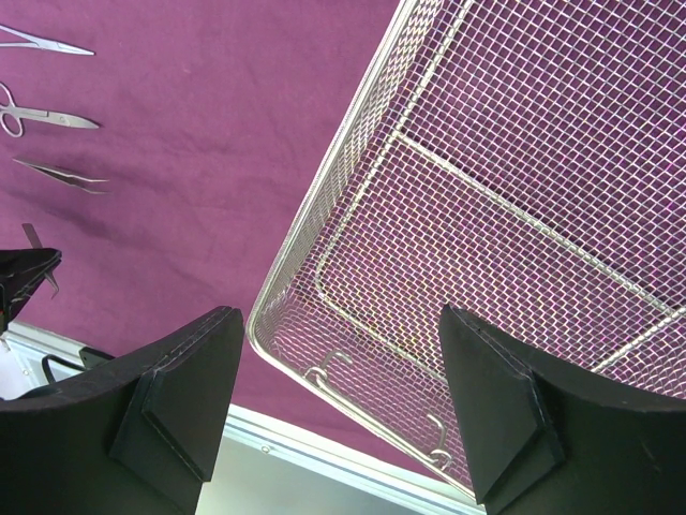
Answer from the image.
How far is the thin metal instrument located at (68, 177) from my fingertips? About 0.387 m.
